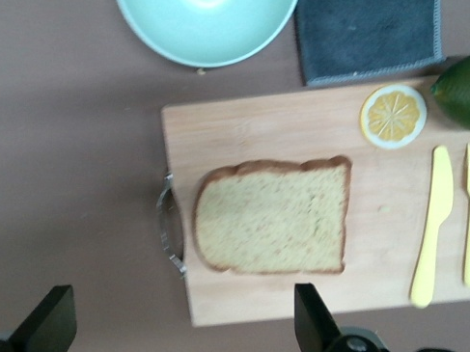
> Would turning the camera to the left make the pale knife at <442, 181> drift toward the edge of the frame?
yes
> Judged from the camera's view, is the sentence 'the pale knife at <442, 181> is not on the gripper's right' true or false?
false
